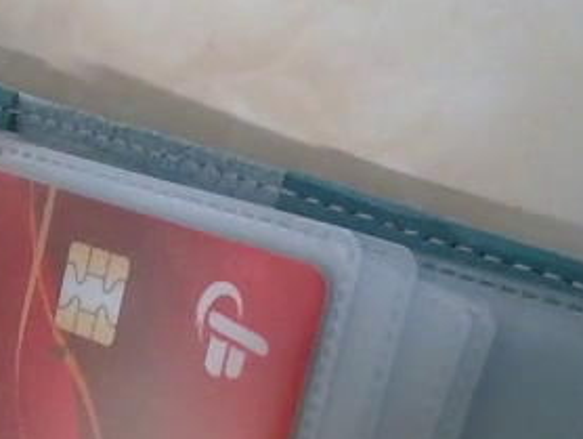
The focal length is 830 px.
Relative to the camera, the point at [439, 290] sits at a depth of 85 mm.
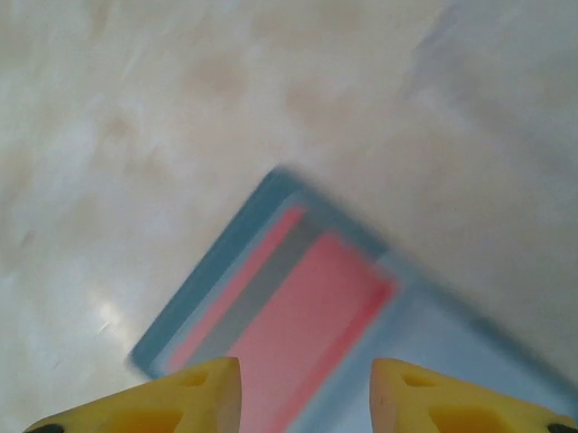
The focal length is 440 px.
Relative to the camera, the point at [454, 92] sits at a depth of 183 mm.
